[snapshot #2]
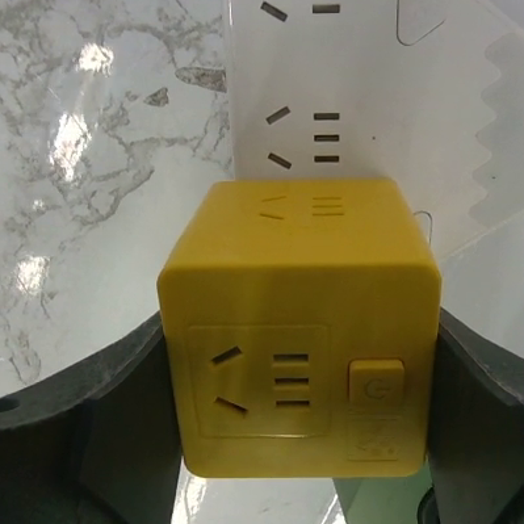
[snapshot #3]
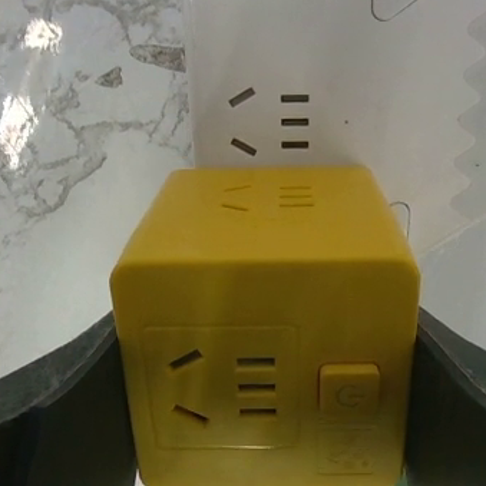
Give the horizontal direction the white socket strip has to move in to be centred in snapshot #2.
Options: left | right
left
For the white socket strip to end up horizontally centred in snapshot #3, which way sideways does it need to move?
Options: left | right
left
